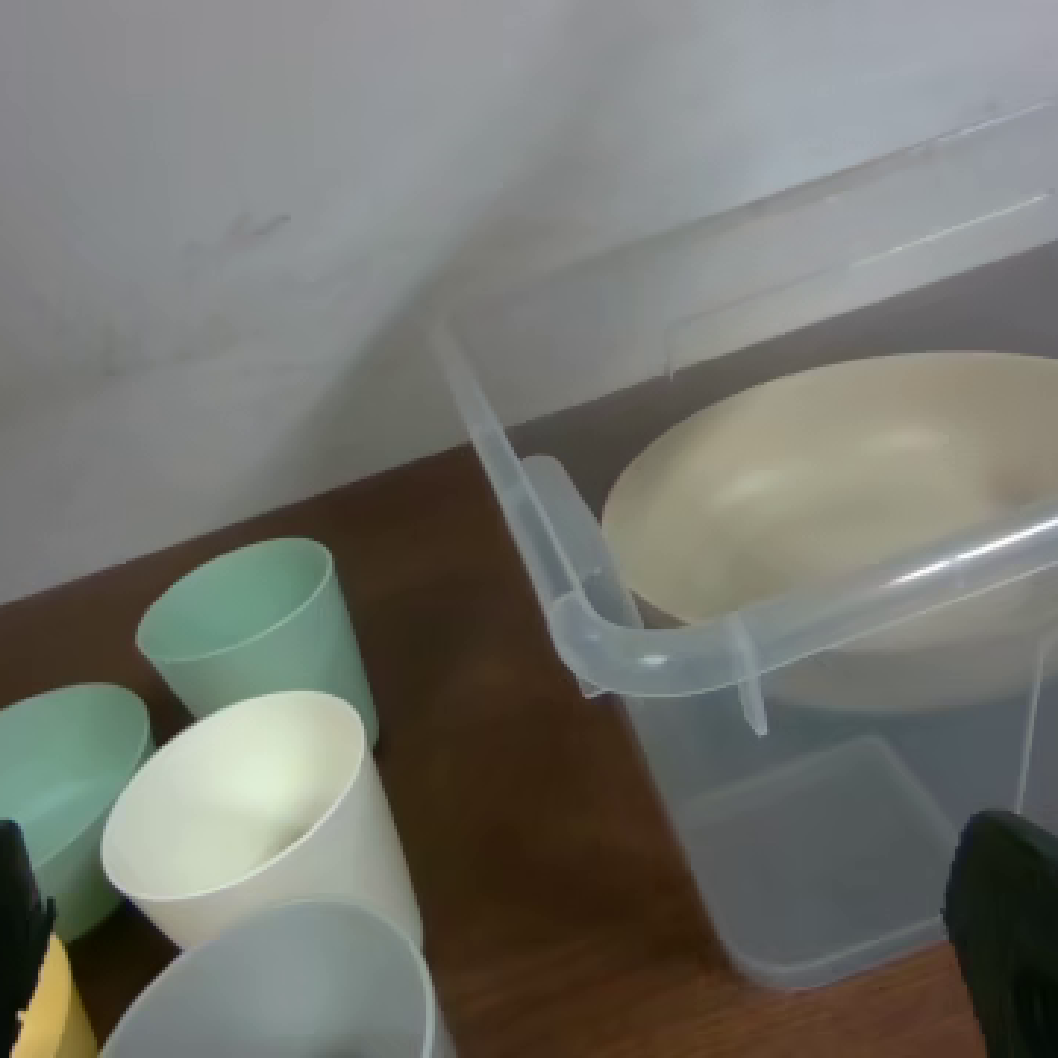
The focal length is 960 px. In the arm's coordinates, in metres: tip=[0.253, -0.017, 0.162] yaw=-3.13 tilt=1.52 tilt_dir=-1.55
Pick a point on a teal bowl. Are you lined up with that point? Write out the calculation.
Teal bowl: at (36, 768)
Spot straight below the gripper: below the picture
Error right in the picture ~ -0.256 m
Error up in the picture ~ 0.245 m
Picture right, in the arm's axes = (cos(yaw), sin(yaw)) = (cos(-3.13), sin(-3.13)) = (-1.000, -0.012)
Picture up, in the arm's axes = (-sin(yaw), cos(yaw)) = (0.012, -1.000)
Move = error right * picture right + error up * picture up = -0.256 * (-1.000, -0.012) + 0.245 * (0.012, -1.000) = (0.259, -0.242) m
Goal = tip + move = (0.253, -0.017) + (0.259, -0.242) = (0.512, -0.259) m
Length of the move = sqrt(0.259**2 + (-0.242)**2) = 0.354 m
Lined up (within 0.02 m)? 0.354 >= 0.02, so no
